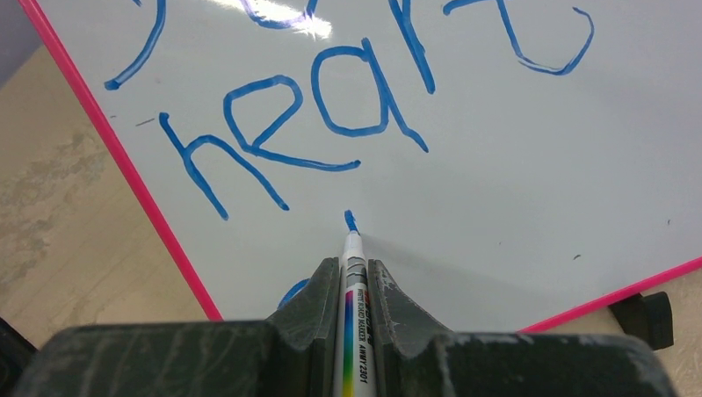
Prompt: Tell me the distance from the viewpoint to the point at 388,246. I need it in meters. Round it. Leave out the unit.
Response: 0.19

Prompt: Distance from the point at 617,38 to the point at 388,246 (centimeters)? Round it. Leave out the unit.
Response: 14

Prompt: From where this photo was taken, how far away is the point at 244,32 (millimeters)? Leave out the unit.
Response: 163

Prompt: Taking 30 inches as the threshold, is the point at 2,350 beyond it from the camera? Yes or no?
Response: no

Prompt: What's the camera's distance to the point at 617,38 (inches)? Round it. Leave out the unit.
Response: 7

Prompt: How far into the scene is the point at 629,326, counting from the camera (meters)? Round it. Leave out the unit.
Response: 0.21

